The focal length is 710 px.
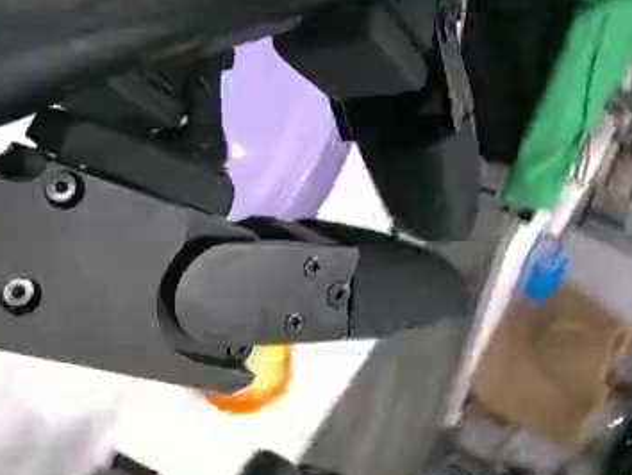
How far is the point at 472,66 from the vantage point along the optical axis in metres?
0.882

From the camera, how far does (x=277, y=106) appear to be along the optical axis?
40.2 centimetres

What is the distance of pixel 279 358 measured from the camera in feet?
1.556

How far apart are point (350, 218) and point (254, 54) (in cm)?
26.6

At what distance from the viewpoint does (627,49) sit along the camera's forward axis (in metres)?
1.047

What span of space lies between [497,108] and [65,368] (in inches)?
28.15

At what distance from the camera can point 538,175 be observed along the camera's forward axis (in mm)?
943

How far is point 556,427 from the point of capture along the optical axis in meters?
1.312

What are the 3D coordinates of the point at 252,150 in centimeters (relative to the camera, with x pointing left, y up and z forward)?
(3.6, 5.0, 40.1)

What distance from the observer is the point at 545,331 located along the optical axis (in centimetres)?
138.6

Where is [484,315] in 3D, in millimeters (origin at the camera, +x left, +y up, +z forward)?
(-292, -134, 1218)

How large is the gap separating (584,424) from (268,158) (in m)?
1.094

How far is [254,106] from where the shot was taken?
38.1 cm

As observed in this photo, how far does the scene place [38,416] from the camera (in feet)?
1.116

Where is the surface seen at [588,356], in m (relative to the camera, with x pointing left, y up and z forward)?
(-0.524, -0.229, 1.344)
